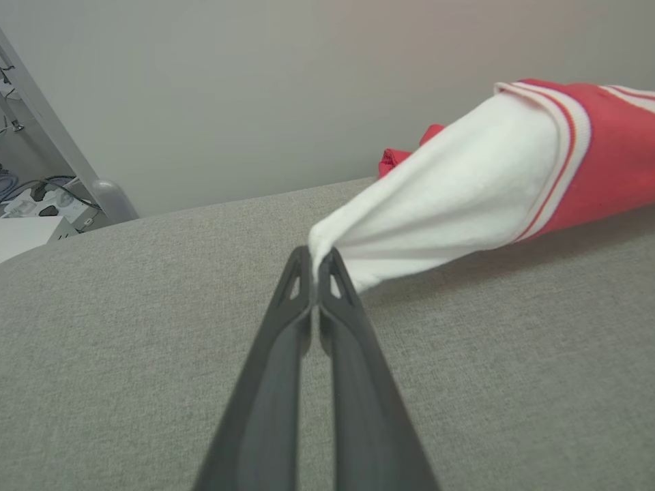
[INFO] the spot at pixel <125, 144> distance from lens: 440 mm
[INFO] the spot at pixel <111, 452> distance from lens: 158 mm
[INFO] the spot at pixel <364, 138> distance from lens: 503 mm
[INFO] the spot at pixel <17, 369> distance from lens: 189 mm
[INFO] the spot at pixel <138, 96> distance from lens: 393 mm
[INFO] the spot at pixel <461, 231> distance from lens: 135 mm
